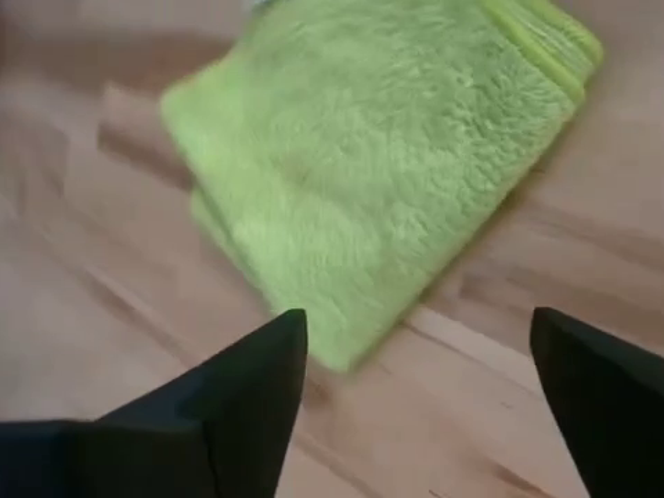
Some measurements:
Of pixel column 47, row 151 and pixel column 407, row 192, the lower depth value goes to pixel column 407, row 192.
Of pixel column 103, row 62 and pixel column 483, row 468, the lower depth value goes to pixel column 483, row 468.
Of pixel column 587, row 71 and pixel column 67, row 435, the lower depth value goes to pixel column 67, row 435.
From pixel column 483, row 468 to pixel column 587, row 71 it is 148 millimeters.
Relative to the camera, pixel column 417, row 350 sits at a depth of 182 millimeters.
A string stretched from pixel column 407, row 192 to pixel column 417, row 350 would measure 65 millimeters.
